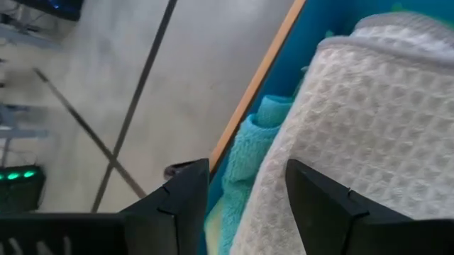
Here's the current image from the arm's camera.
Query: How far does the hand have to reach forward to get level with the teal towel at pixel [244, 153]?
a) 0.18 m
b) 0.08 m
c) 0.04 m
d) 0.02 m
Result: c) 0.04 m
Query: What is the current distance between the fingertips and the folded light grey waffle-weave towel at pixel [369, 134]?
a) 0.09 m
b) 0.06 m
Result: b) 0.06 m
